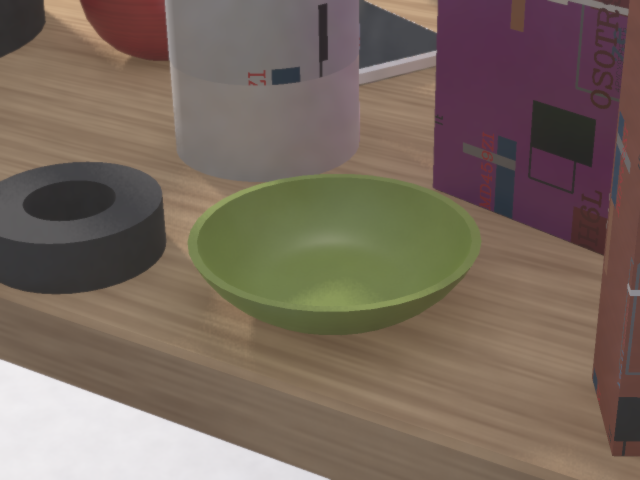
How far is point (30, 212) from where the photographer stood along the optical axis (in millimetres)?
447

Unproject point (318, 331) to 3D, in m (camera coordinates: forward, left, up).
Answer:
(0.377, 0.000, -0.027)

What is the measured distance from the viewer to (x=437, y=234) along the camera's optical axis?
0.424 meters

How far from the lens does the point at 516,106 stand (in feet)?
1.448

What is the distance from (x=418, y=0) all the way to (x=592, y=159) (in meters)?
0.292

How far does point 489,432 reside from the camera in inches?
13.78

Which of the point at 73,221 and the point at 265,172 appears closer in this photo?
the point at 73,221

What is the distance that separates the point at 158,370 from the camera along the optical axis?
15.63 inches

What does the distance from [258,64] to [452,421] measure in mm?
175

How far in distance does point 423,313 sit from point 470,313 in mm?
15

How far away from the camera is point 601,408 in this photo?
355mm

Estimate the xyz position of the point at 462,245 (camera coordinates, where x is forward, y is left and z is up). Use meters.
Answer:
(0.408, -0.046, -0.002)

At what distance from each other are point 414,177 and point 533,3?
9.8cm

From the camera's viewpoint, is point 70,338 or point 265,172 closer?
point 70,338

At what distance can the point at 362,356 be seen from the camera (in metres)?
0.385

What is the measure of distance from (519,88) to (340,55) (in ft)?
0.261

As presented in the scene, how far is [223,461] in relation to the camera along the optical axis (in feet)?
5.825

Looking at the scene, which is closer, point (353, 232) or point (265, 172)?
point (353, 232)

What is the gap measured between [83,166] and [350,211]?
0.101 meters

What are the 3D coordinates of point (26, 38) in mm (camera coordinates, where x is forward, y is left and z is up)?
(642, 148, 102)

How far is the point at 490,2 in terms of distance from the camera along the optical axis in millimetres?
434
